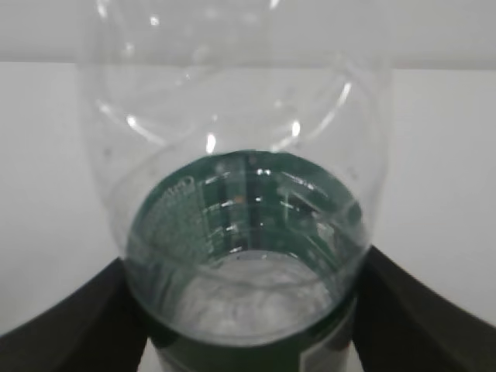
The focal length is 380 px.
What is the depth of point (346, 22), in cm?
33.7
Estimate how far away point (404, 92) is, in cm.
30.5
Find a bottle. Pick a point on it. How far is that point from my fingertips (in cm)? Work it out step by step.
Where the fingertips would meet: at (246, 251), depth ≈ 12.1 cm
Bottle: at (287, 69), depth ≈ 36.0 cm
Forward = object depth - fingertip depth = 36.0 - 12.1 = 23.9 cm
Right of the fingertips ≈ 3.6 cm
Down from the fingertips ≈ -12.2 cm
Straight-line distance = sqrt(forward^2 + right^2 + down^2) = sqrt(23.9^2 + 3.6^2 + (-12.2)^2) = 27.1 cm
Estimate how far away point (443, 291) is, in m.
0.163
